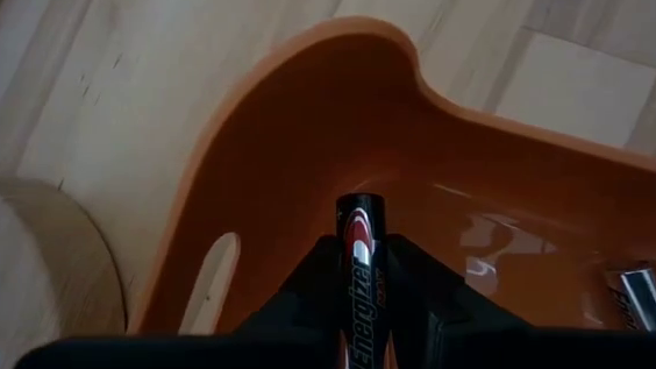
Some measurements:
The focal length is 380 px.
shallower of the black battery at column 361, row 249 and the surface at column 487, row 83: black battery at column 361, row 249
the surface at column 586, row 114 vs the surface at column 301, row 285 farther: surface at column 586, row 114
nearer to lens (the surface at column 643, row 309 / the surface at column 594, row 66): surface at column 643, row 309
farther of the surface at column 136, row 165 and the surface at column 332, row 59: surface at column 136, row 165
dist the surface at column 586, row 114 to the black battery at column 361, row 249 (meters): 0.097
